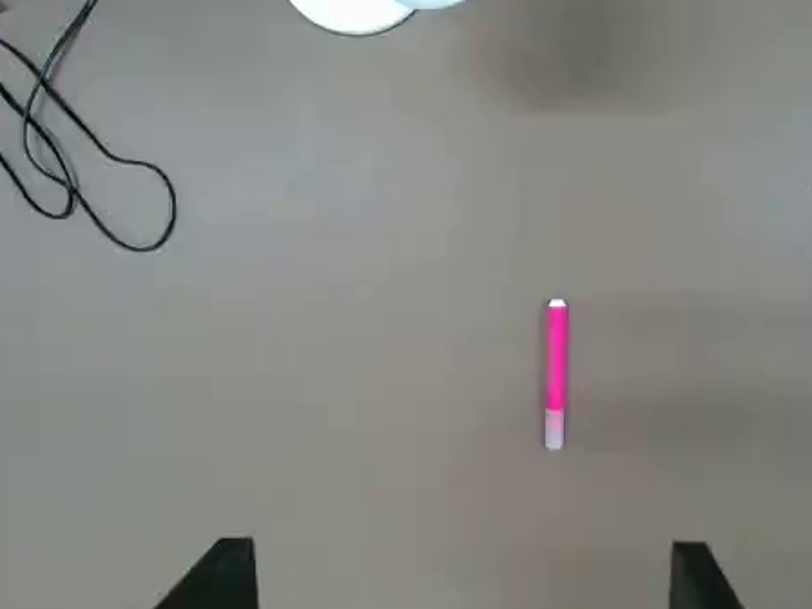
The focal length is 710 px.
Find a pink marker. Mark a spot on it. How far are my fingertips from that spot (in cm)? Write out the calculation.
Where the fingertips would meet: pixel (468, 552), depth: about 15.6 cm
Pink marker: pixel (557, 312), depth: about 61.6 cm
Ahead = object depth - fingertip depth = 61.6 - 15.6 = 46.0 cm
Right of the fingertips: about 5.4 cm
Down from the fingertips: about -6.0 cm
Distance = sqrt(ahead^2 + right^2 + down^2) = sqrt(46.0^2 + 5.4^2 + (-6.0)^2) = 46.7 cm
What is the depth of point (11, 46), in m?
0.586
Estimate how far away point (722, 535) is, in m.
0.647
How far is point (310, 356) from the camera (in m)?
0.622
